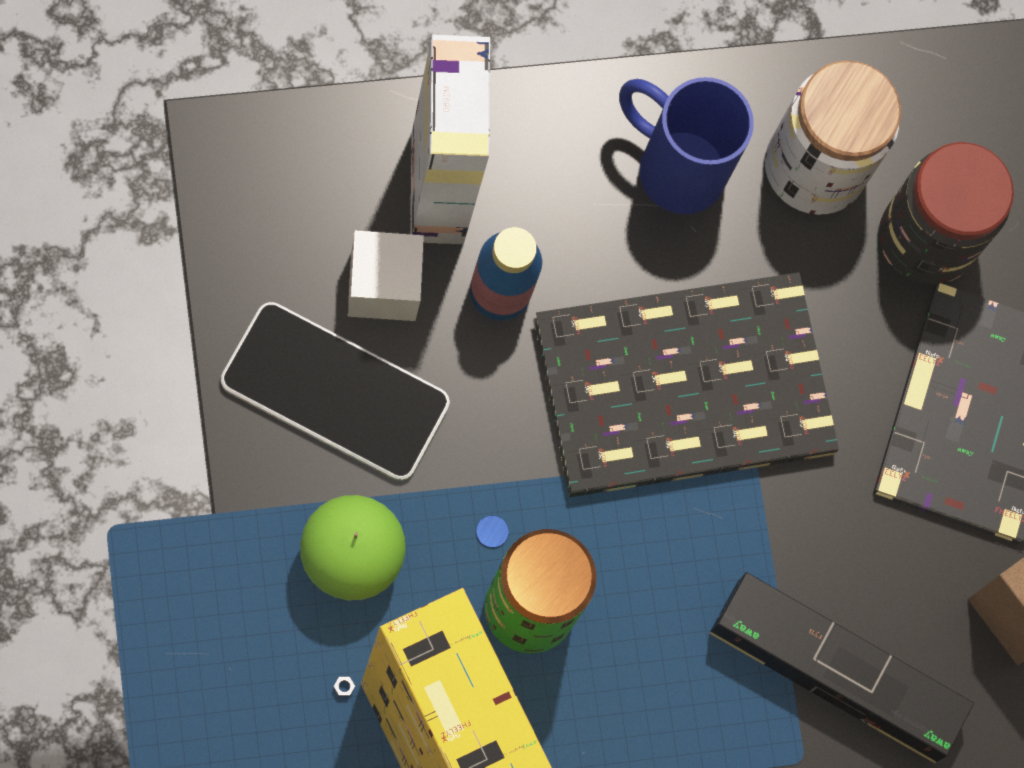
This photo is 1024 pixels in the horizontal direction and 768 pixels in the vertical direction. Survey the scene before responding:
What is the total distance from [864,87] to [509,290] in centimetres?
29.6

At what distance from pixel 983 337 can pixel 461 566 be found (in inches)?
17.03

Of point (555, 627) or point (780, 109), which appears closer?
point (555, 627)

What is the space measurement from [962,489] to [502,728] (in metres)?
0.472

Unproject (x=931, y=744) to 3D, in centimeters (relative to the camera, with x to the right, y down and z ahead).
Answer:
(29.8, 25.6, 202.8)

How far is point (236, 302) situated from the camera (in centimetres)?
210.1

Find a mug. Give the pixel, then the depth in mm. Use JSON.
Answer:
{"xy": [698, 131], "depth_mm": 2163}

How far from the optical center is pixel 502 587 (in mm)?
1943

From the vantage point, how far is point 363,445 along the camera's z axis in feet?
6.804

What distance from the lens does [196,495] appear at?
9.815ft

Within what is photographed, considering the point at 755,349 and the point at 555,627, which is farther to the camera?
the point at 755,349

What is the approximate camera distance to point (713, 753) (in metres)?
2.048

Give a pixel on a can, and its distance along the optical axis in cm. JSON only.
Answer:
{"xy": [540, 590], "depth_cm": 194.2}

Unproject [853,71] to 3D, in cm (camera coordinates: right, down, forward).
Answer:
(24.7, -22.6, 206.5)

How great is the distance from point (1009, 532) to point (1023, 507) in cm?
2.2

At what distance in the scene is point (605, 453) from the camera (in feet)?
6.834

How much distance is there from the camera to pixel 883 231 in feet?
7.050

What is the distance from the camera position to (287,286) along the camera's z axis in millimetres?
2109
